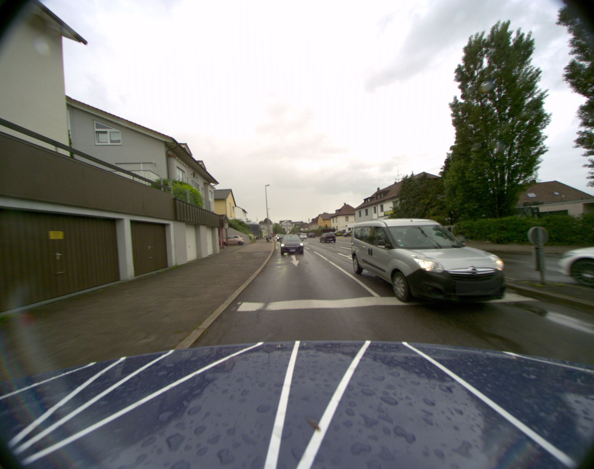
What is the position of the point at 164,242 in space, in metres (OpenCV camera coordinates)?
(-6.49, 0.29, 10.14)

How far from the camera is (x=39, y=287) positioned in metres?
4.89

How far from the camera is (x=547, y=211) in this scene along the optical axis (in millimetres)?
22510

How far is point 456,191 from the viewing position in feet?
59.1

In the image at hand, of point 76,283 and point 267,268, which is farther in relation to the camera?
point 267,268

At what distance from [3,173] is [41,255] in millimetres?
1935

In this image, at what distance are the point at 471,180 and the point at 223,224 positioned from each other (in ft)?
74.1

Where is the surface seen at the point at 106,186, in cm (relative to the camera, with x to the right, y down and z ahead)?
(-601, -156, 654)

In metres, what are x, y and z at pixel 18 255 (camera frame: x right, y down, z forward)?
(-6.09, 0.42, 4.55)

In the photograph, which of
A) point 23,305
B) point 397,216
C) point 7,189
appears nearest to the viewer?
point 7,189

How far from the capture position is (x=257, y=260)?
12.9 metres

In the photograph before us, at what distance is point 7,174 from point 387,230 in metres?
8.33

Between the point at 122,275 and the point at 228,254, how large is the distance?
33.3 feet

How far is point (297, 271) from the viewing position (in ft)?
29.6

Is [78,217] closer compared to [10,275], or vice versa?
[10,275]

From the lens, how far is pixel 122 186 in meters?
7.19

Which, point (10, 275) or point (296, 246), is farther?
point (296, 246)

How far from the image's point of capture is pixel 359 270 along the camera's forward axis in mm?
7104

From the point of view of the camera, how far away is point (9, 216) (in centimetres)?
440

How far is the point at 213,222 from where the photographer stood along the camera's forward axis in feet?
55.9

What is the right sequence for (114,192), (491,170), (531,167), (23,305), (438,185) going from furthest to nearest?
(438,185)
(491,170)
(531,167)
(114,192)
(23,305)

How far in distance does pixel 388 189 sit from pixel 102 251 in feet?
151

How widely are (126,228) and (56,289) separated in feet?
8.81
